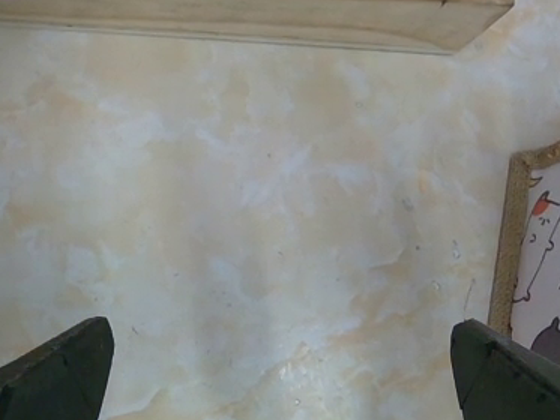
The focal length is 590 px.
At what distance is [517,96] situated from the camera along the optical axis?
376mm

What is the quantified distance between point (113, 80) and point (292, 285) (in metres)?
0.13

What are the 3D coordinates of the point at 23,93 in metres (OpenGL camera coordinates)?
(-0.117, 0.053, -0.271)

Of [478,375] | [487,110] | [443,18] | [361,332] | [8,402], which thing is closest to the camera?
[8,402]

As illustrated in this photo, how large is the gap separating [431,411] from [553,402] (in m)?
0.23

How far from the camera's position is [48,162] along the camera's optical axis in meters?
0.27

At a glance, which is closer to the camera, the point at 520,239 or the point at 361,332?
the point at 361,332

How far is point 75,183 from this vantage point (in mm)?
268

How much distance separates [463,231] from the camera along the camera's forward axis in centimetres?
33.6

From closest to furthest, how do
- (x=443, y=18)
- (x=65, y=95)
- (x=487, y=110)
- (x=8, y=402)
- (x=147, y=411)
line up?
(x=8, y=402) → (x=147, y=411) → (x=65, y=95) → (x=443, y=18) → (x=487, y=110)

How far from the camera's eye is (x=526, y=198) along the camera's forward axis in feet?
1.14

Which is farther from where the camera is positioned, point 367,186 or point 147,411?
point 367,186

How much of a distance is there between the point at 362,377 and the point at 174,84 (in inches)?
6.86

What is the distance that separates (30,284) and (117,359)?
0.05 meters

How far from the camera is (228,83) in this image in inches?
12.13

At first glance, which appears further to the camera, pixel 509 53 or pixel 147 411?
pixel 509 53

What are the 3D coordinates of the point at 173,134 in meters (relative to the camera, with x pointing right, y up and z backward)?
(-0.052, 0.036, -0.291)

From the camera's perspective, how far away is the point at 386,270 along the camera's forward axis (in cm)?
31.2

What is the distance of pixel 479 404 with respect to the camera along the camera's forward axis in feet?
0.40

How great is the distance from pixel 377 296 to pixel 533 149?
0.490ft

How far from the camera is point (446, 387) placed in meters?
0.31

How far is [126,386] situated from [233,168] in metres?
0.12

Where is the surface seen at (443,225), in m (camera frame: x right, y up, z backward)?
(0.092, -0.009, -0.332)
